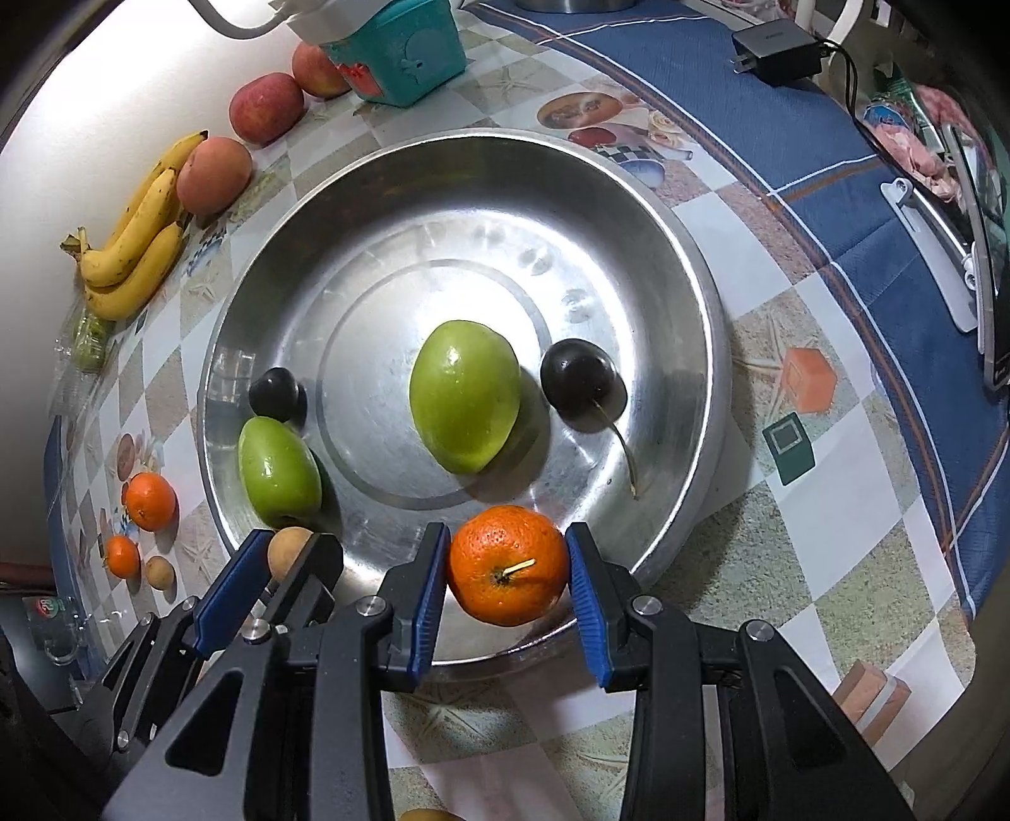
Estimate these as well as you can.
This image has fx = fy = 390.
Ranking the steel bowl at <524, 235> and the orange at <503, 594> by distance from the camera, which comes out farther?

I'd go with the steel bowl.

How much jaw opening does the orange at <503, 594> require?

36 mm

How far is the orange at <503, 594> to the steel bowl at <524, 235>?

148 mm

